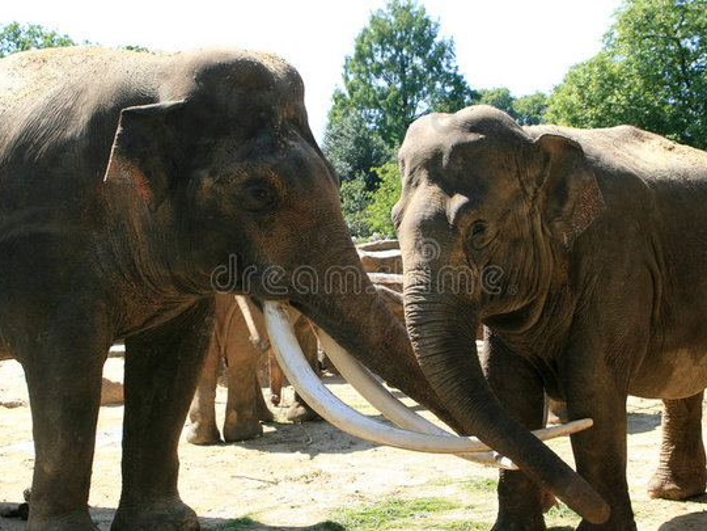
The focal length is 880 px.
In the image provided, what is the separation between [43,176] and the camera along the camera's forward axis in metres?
3.99

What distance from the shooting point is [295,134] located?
4.05 metres

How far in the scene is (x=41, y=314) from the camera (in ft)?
12.7

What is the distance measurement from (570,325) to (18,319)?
2662 mm

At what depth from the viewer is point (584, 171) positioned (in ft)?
14.4

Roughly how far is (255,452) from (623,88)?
69.1 feet

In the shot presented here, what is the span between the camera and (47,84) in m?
4.35

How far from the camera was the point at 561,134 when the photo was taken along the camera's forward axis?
4.54 meters

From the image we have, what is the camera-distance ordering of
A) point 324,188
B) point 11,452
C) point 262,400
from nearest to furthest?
point 324,188 < point 11,452 < point 262,400

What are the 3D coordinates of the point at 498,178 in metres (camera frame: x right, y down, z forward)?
(0.71, -0.42, 4.26)

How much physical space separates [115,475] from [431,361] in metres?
3.81

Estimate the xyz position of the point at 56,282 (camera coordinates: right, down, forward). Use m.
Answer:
(-1.32, 0.08, 3.91)

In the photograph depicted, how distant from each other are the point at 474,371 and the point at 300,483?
2839mm

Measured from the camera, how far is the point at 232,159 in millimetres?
3925

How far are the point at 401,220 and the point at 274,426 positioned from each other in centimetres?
526

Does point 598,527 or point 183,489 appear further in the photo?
point 183,489

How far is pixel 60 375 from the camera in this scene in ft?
12.7

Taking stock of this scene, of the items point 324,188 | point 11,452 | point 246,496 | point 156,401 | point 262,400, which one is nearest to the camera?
point 324,188

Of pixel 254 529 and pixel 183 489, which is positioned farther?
pixel 183 489

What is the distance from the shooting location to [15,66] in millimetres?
4623

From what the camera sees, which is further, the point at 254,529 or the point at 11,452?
the point at 11,452

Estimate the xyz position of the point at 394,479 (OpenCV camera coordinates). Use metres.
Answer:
(0.30, 1.55, 6.37)

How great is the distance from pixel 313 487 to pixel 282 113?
10.2ft
